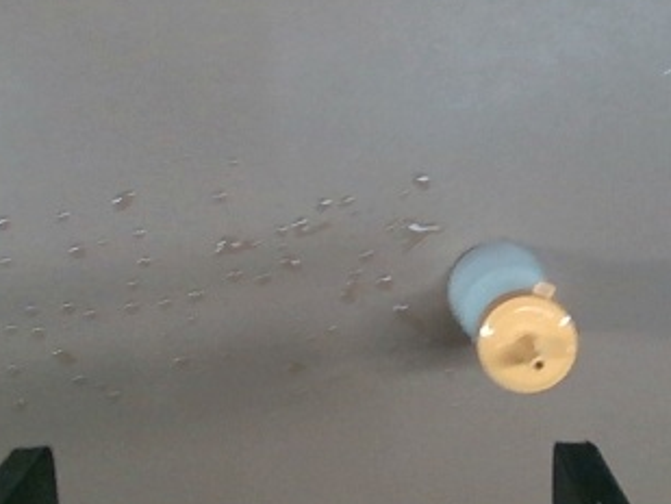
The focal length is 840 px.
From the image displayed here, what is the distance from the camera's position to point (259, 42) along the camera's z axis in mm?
606

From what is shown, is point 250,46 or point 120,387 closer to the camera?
point 250,46

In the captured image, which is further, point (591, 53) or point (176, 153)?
point (176, 153)

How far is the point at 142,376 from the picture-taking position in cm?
65.0

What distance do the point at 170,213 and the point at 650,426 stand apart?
0.385 metres

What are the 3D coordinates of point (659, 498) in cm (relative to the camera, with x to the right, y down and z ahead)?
(23.7, 17.9, 62.9)

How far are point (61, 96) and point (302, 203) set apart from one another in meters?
0.198

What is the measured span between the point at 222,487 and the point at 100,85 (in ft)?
1.032

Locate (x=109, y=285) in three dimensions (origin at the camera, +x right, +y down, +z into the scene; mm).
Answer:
(-169, 24, 642)

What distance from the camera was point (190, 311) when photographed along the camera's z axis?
0.640 meters

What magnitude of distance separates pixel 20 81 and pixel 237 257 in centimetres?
21.0

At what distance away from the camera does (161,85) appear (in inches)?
24.31

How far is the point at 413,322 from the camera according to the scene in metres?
0.627

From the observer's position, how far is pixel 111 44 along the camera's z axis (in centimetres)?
61.6

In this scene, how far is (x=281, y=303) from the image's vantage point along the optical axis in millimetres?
633

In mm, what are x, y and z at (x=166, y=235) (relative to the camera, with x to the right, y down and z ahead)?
(-126, -13, 633)

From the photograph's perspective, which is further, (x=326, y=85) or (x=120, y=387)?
(x=120, y=387)

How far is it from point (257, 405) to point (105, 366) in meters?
0.118

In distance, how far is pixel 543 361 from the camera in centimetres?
44.9

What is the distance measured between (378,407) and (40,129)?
327 millimetres

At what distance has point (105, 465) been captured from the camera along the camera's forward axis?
66.4 centimetres
